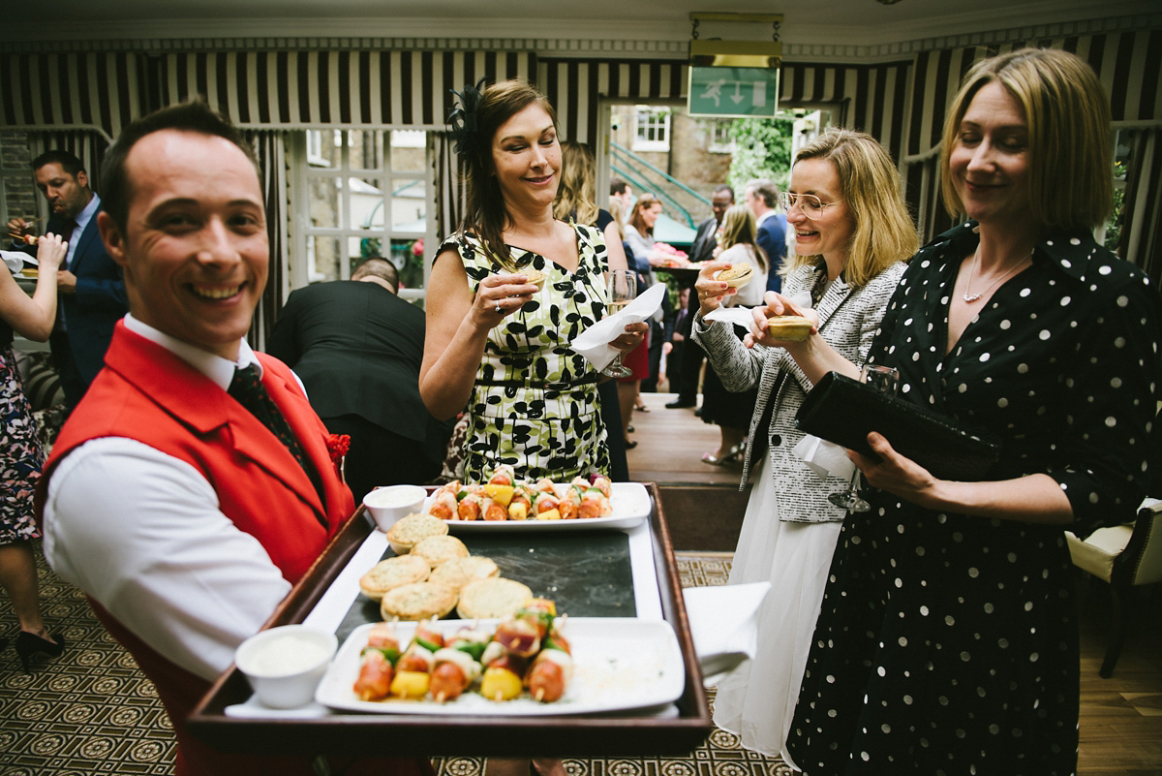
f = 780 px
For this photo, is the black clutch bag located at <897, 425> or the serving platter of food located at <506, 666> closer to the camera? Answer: The serving platter of food.
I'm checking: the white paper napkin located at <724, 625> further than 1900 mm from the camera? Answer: No.
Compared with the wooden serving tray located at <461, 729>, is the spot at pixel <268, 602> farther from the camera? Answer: Yes.
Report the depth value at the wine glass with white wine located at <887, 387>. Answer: 943 mm.
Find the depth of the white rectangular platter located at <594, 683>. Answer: 691 mm.
